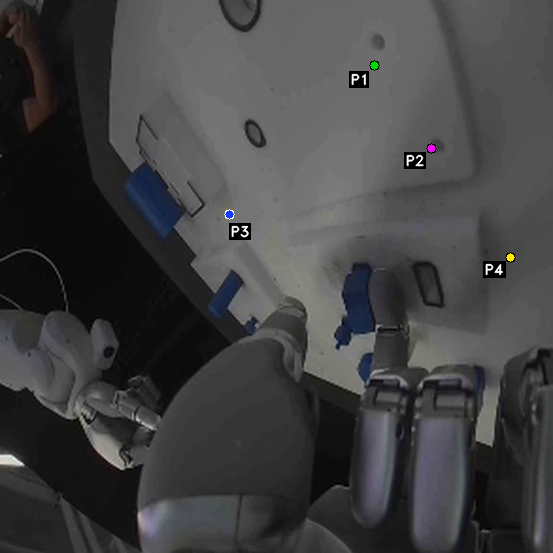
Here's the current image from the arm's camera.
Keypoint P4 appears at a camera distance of 72 mm.
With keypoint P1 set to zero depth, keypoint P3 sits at 147 mm.
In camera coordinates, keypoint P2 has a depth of 69 mm.
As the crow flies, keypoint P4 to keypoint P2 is 49 mm.
